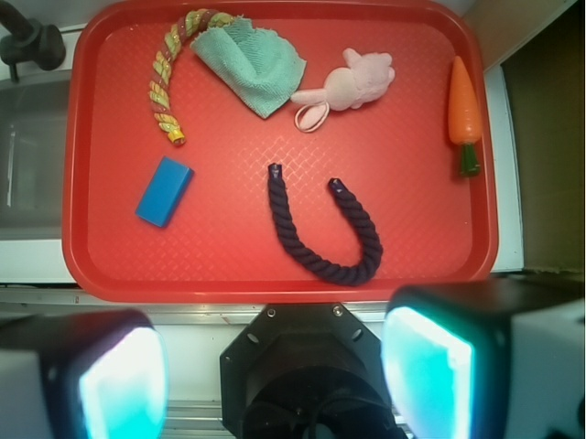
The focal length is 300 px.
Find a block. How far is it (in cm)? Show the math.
Location: (166, 191)
Edge pixels: (148, 222), (180, 162)
Span in the image = sqrt((180 - 148)^2 + (222 - 162)^2) = 68 px
True span: about 6.2 cm
Depth = focal length * true span / span in the image = 300 * 6.2 / 68 = 27.4 cm
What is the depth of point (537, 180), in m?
0.290
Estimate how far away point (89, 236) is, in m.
0.283
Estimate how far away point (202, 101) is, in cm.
29.4
